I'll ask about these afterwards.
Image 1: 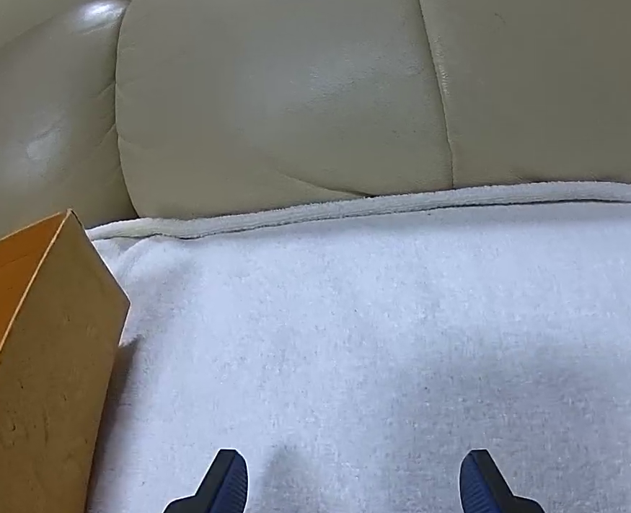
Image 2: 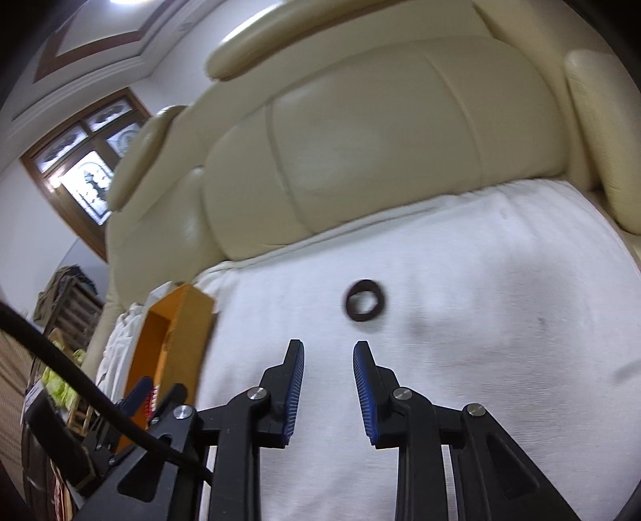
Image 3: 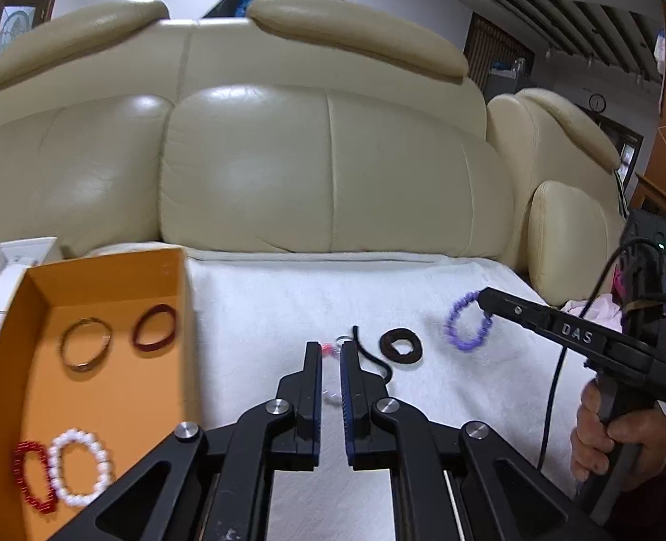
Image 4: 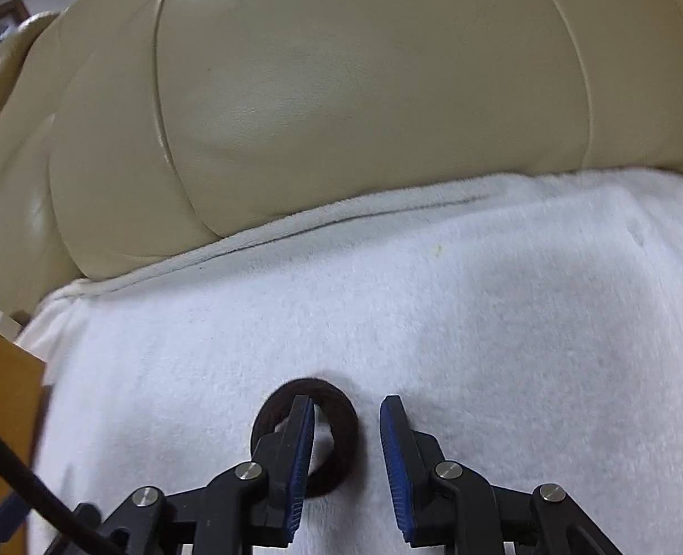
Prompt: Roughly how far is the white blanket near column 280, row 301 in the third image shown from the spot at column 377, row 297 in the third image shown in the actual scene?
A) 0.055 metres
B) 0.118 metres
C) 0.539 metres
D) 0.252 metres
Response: B)

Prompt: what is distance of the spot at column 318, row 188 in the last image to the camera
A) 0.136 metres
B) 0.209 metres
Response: B)

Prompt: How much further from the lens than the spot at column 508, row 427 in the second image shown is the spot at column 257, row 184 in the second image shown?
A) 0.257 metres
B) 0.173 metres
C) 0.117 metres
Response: A)

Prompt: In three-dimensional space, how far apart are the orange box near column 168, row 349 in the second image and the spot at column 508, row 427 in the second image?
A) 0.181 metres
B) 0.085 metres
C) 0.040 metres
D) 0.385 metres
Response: D)

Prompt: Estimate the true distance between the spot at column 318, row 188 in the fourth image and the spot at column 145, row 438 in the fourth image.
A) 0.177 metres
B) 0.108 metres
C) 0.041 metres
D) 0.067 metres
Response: A)

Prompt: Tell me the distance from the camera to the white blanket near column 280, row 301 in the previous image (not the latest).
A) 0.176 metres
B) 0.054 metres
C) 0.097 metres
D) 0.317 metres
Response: D)

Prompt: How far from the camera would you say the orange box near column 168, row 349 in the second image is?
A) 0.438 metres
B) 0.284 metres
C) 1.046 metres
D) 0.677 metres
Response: B)

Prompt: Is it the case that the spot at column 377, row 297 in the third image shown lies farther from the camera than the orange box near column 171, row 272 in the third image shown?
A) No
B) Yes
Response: B)

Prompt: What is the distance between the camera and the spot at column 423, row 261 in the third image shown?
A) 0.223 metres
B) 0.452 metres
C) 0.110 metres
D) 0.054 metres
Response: B)

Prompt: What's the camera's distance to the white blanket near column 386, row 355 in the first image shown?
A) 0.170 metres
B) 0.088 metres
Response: A)

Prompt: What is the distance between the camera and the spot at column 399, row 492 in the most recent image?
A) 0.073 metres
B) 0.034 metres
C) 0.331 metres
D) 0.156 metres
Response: A)

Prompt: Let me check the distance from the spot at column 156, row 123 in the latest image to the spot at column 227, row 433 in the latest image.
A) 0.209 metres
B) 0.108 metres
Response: A)

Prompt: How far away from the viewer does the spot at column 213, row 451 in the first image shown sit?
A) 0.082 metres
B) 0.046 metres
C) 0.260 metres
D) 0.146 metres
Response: D)

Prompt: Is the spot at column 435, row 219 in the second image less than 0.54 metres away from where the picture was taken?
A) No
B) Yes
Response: B)

